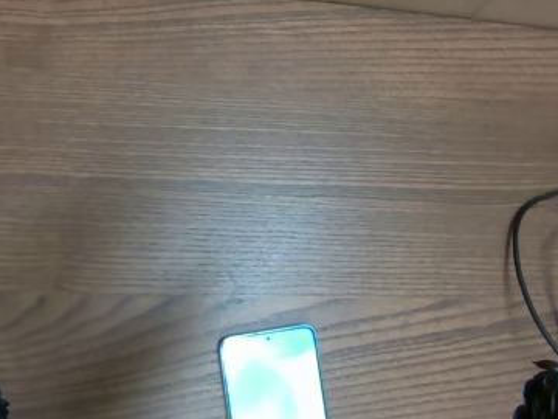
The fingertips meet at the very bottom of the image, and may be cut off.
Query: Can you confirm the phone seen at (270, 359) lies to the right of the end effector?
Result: Yes.
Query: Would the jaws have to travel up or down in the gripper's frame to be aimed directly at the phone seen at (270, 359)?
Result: Down.
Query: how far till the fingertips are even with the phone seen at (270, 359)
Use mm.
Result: 232 millimeters.
